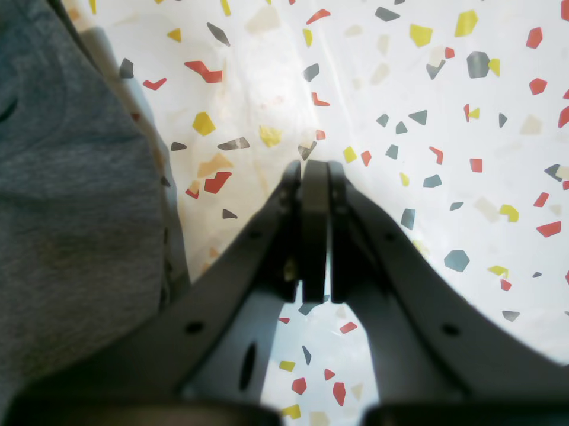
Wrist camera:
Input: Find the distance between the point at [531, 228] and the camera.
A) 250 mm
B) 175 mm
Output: B
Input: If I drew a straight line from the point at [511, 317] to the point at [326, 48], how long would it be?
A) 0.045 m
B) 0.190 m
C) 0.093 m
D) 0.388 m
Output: B
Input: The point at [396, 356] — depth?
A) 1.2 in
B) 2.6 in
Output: B
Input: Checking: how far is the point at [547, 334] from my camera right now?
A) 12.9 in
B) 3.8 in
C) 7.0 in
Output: C
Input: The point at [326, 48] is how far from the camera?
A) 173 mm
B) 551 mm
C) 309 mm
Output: A
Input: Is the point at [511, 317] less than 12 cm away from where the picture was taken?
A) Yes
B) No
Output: B
